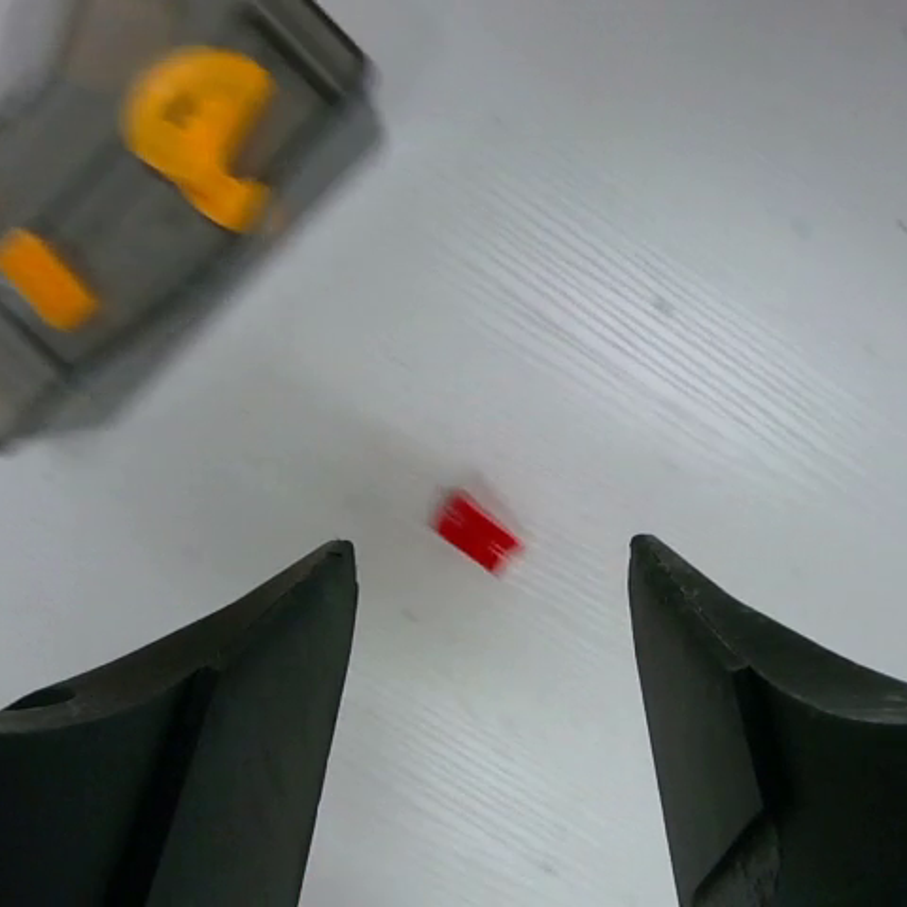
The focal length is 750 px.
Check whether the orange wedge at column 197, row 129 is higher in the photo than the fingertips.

Yes.

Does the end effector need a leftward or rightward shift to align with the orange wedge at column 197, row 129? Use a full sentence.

Relative to the gripper, the orange wedge at column 197, row 129 is on the left.

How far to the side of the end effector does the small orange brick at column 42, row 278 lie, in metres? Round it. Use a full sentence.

The lateral move that lines the hand up with the small orange brick at column 42, row 278 is 0.16 metres left.

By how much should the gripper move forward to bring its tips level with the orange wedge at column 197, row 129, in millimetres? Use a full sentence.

Along where the gripper points, the separation between its tips and the orange wedge at column 197, row 129 is 167 millimetres.

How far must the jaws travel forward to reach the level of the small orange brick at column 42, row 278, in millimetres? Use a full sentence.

Along the gripper's pointing direction, the small orange brick at column 42, row 278 lies ahead of the fingertips by 140 millimetres.

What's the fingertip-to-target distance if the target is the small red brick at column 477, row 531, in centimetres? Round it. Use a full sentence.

The small red brick at column 477, row 531 is located 14 centimetres from the end effector's fingertips.

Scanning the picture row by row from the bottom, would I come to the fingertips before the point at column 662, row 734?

No.

